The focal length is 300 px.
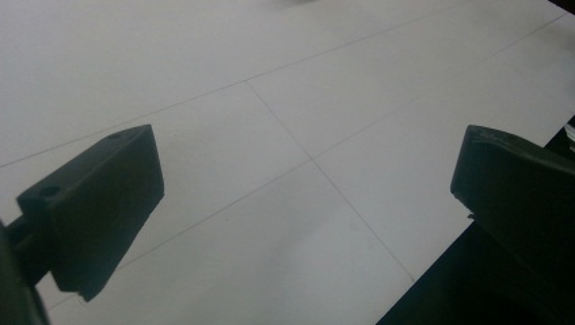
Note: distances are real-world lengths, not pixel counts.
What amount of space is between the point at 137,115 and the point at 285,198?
0.123 metres

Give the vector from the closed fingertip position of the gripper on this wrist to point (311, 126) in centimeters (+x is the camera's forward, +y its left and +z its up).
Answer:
(13.4, -1.5, 2.5)

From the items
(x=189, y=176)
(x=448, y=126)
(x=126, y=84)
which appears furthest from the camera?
(x=448, y=126)

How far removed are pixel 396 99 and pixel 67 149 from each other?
0.880 ft

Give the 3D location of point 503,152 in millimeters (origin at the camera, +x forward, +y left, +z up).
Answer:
(69, -51, 2)

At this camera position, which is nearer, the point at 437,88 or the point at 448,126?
the point at 448,126

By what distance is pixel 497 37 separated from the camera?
0.387 metres

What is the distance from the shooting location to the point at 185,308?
0.510ft

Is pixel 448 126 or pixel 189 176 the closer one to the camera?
pixel 189 176

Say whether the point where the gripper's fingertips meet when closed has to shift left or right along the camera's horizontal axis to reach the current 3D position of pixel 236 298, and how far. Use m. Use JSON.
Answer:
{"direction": "left", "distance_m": 0.033}

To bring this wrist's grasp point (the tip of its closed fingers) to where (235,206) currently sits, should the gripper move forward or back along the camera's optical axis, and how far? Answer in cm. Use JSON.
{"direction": "forward", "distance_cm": 8.4}

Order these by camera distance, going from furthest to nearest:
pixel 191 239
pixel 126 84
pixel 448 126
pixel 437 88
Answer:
pixel 437 88 > pixel 448 126 > pixel 126 84 > pixel 191 239

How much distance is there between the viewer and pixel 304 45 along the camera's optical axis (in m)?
0.297

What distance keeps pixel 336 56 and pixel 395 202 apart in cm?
16.1

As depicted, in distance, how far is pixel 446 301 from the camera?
0.610 ft

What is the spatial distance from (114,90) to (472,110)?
12.85 inches

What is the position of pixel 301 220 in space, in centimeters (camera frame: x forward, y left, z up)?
(19.6, -0.9, -3.8)

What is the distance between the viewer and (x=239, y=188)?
19.9cm

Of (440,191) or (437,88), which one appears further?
(437,88)

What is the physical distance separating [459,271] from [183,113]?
8.92 inches

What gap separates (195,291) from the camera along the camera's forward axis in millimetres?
161

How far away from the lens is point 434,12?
387 mm

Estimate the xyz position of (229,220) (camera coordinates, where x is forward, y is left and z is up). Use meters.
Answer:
(0.186, 0.037, -0.036)

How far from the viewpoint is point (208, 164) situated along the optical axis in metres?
0.204

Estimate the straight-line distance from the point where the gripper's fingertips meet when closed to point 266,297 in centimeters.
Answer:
10.2

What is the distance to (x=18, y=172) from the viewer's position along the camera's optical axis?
0.176 m

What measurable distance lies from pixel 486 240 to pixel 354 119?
135 mm
